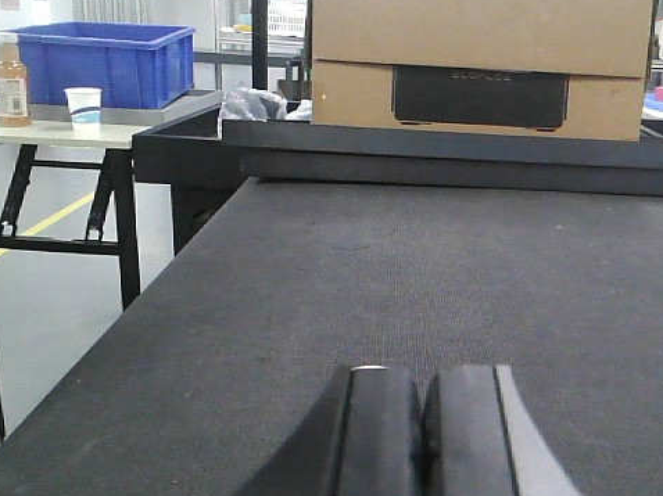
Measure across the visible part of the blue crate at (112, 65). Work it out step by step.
True size: about 37.4 cm
Edges: (24, 62), (192, 68)
Size in the image = sqrt((192 - 24)^2 + (68 - 62)^2) = 168 px
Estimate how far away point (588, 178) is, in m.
0.954
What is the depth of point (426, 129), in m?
0.937
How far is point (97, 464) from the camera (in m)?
0.353
